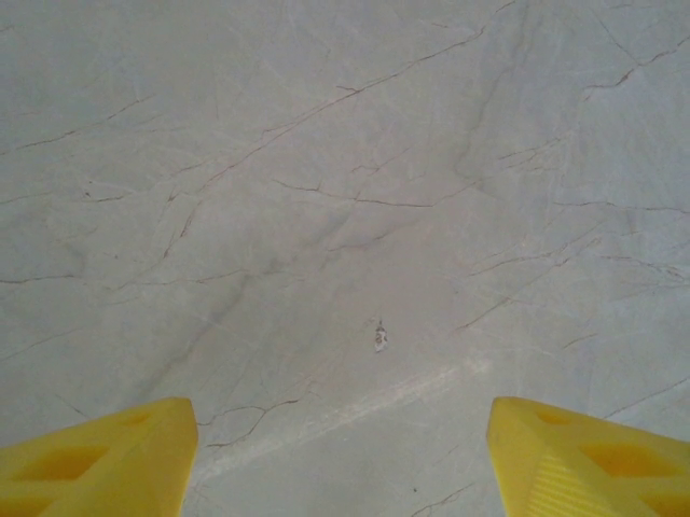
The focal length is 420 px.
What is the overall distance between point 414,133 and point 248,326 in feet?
0.31

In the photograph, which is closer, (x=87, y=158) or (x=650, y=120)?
(x=87, y=158)

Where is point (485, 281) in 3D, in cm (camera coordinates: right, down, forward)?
(5.9, 0.9, 17.0)

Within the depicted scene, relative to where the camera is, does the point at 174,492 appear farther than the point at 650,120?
No

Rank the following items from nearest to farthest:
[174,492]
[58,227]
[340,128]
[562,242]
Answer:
[174,492] → [58,227] → [340,128] → [562,242]

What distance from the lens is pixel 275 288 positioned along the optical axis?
149 mm

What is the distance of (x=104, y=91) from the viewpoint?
0.441 feet

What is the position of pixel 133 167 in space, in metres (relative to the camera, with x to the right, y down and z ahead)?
(-0.067, -0.030, 0.137)

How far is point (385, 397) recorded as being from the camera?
15.9 cm

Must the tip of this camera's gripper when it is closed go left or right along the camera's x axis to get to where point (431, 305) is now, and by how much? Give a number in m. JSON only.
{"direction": "right", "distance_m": 0.035}

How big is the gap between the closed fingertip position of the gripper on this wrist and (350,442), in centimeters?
7.1

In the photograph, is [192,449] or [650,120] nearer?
[192,449]

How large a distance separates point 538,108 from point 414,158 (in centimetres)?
6.1

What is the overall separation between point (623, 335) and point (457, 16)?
155 millimetres

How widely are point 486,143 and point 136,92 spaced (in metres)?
0.13

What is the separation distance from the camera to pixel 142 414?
0.08 m

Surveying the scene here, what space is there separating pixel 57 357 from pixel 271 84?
0.11 m

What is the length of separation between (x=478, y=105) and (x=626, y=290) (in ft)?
0.35

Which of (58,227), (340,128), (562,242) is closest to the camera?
(58,227)

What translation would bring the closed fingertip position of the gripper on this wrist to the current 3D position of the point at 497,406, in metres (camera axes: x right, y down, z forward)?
(0.033, -0.004, -0.004)

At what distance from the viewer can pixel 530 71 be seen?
0.572 ft

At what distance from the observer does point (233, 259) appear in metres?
0.14

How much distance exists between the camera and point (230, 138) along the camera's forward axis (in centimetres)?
14.4

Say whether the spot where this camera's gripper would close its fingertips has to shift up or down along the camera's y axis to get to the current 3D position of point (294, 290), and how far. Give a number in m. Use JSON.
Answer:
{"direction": "up", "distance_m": 0.024}

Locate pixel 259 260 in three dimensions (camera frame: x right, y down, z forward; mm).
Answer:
(-28, 0, 147)

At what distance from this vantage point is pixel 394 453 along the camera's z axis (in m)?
0.16

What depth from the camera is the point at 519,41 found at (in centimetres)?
17.3
